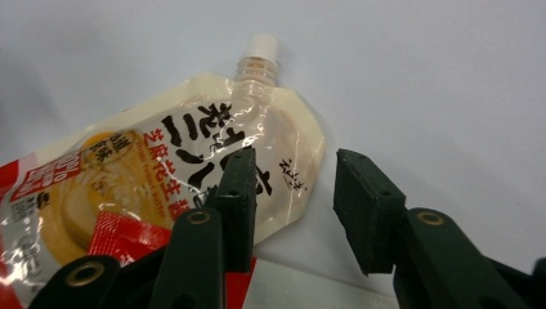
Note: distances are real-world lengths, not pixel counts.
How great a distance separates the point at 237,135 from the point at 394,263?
89mm

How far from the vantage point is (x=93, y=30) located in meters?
0.186

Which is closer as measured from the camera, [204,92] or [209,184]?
[209,184]

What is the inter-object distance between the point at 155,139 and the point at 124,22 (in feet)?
0.358

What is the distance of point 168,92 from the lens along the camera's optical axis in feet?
0.523

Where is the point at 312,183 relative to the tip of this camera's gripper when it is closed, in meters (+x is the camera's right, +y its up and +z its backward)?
(0.009, -0.007, -0.016)

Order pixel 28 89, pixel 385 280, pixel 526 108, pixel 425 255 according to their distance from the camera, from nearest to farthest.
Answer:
1. pixel 425 255
2. pixel 385 280
3. pixel 526 108
4. pixel 28 89

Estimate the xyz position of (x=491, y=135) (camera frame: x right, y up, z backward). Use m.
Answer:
(0.105, 0.009, -0.134)

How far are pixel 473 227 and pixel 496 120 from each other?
57mm

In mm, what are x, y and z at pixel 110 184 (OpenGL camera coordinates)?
(-69, -13, -119)

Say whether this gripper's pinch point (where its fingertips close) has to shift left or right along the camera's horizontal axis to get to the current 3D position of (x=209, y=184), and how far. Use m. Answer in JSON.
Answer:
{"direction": "left", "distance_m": 0.037}

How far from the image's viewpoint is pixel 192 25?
0.181 m

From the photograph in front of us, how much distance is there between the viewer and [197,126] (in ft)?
0.455

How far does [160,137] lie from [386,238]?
4.17 inches

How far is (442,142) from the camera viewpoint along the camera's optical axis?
0.135 metres

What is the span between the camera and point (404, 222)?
0.068 m

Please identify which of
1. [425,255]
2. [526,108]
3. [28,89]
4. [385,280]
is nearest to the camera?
[425,255]

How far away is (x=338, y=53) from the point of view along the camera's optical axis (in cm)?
16.1

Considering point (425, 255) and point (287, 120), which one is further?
point (287, 120)

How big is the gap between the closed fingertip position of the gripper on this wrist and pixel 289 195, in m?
0.016

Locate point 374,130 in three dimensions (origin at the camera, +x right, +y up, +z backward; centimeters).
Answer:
(5.1, 1.2, -14.0)

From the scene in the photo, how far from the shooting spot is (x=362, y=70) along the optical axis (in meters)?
0.155

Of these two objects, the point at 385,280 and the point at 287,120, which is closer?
the point at 385,280

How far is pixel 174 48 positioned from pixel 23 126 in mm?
96

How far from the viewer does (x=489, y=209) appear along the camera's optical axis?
0.120m

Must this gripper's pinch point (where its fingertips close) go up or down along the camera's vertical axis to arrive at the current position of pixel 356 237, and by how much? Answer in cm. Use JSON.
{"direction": "down", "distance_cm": 1.8}

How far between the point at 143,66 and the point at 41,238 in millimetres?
106
